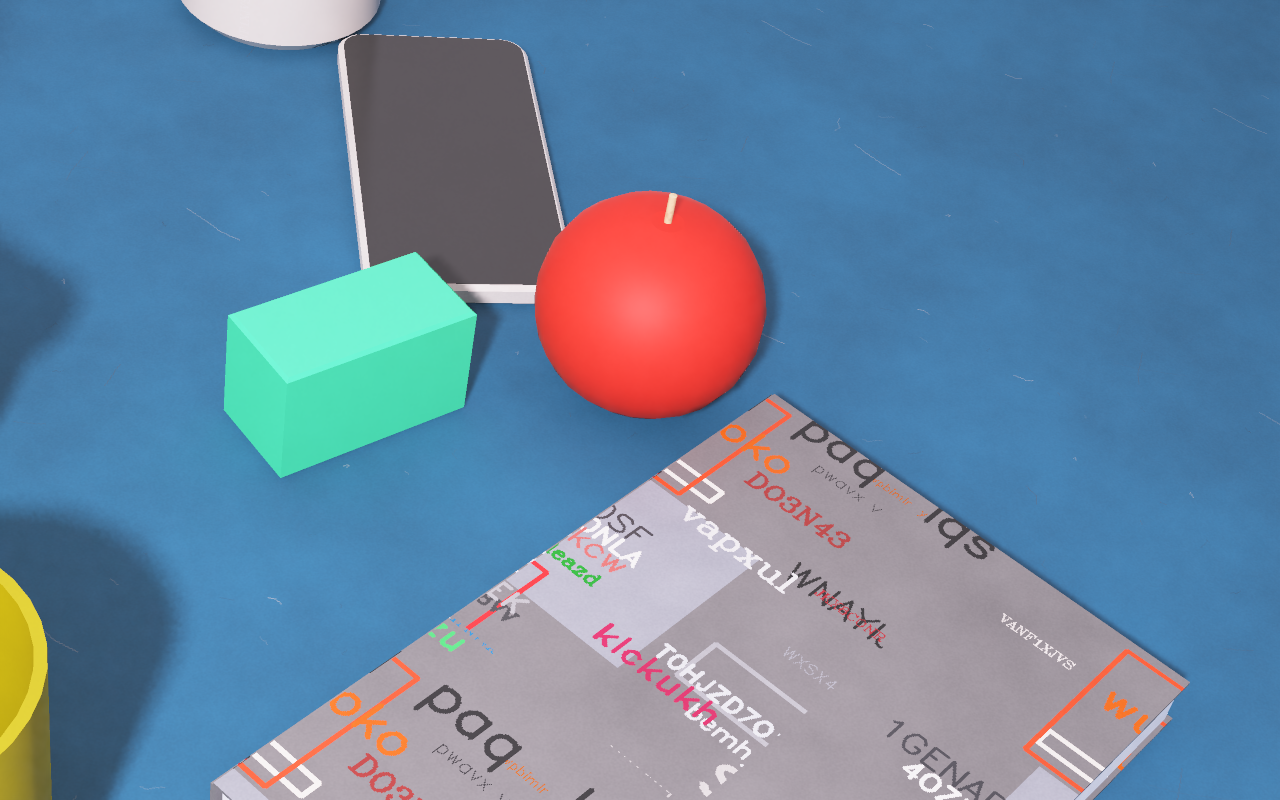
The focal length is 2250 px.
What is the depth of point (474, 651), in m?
0.620
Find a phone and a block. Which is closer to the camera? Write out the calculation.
Phone: pixel (449, 160), depth ≈ 79.8 cm
Block: pixel (347, 362), depth ≈ 66.5 cm
Comparison: 66.5 < 79.8
Closer: block
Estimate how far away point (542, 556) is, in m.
0.651
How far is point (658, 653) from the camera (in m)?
0.630
